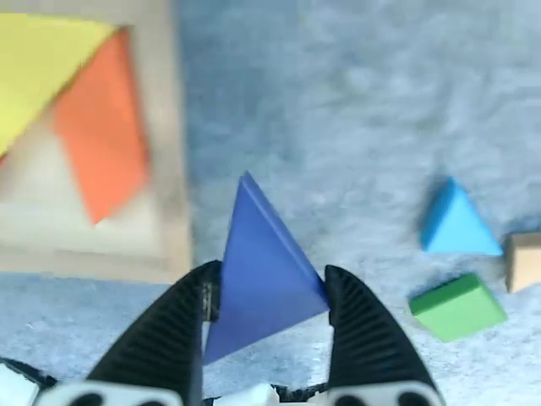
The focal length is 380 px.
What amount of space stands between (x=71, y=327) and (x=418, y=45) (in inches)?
8.54

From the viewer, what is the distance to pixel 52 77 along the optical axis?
0.349ft

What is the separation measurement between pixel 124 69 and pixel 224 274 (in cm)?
6.5

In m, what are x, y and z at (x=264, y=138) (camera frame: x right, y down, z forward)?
(-0.006, -0.022, 0.129)

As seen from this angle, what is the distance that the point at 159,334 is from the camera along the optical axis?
9.0cm

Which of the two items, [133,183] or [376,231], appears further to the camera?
[376,231]

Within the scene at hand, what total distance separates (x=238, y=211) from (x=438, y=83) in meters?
0.072

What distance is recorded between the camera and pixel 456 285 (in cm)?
17.9

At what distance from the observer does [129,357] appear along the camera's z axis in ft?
0.272

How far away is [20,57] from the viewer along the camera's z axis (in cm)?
10.3

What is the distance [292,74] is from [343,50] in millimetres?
16

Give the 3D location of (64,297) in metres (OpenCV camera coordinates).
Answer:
(-0.108, 0.047, 0.192)

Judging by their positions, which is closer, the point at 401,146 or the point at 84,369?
the point at 401,146

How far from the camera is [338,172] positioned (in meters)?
0.139

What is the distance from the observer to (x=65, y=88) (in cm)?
10.9

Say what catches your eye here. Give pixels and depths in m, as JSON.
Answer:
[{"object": "light blue triangle", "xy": [456, 223], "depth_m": 0.143}, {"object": "green block", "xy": [456, 307], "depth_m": 0.181}, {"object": "tray", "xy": [176, 169], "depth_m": 0.130}, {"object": "dark blue triangle", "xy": [259, 271], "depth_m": 0.114}]

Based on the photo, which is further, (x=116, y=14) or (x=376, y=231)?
(x=376, y=231)

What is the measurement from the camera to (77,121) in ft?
0.382
